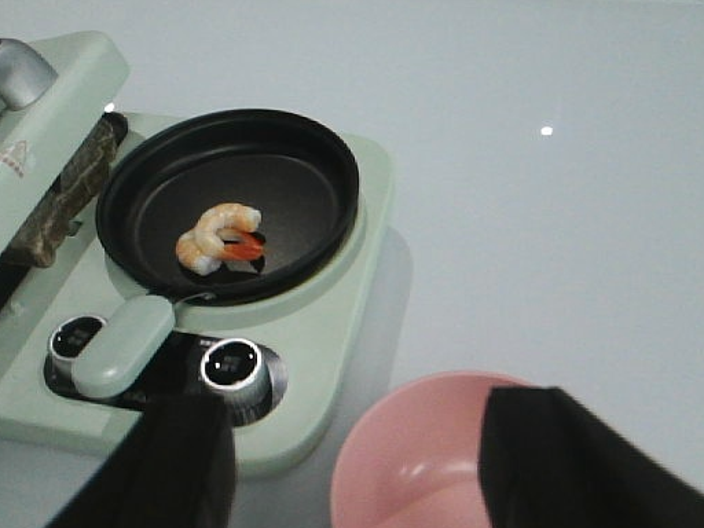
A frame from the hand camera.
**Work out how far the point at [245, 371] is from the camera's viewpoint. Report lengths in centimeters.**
33.2 centimeters or so.

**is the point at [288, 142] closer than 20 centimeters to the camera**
No

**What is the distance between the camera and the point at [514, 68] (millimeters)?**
Maybe 637 millimeters.

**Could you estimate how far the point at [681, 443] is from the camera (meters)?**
Depth: 0.380 meters.

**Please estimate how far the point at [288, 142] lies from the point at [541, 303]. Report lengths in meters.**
I get 0.204 meters.

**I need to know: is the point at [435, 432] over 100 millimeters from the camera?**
Yes

